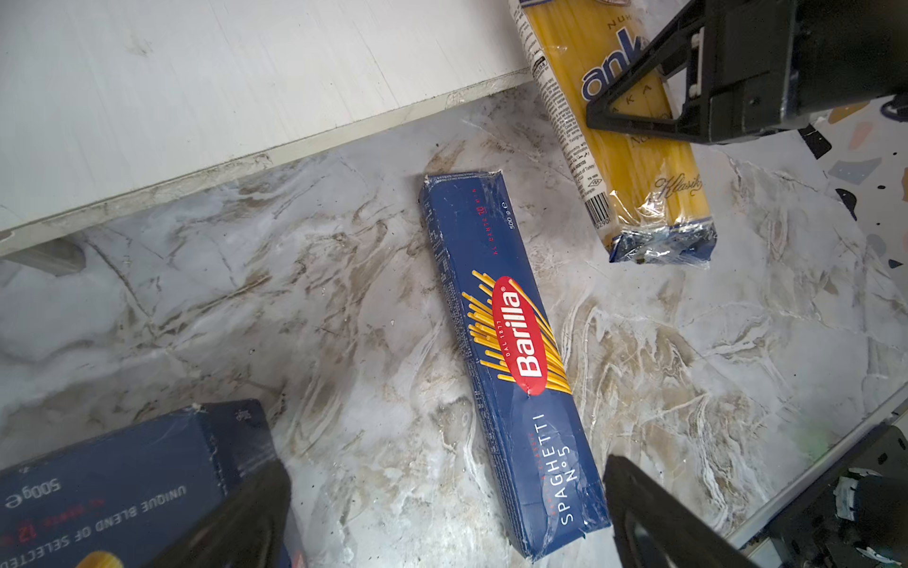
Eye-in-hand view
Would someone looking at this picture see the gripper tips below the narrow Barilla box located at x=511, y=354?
yes
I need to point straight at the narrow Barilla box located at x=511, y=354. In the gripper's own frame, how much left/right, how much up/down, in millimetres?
45 millimetres to the right, 51 millimetres down
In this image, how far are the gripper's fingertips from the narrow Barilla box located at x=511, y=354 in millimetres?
~141 millimetres
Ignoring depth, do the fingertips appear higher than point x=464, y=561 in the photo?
yes
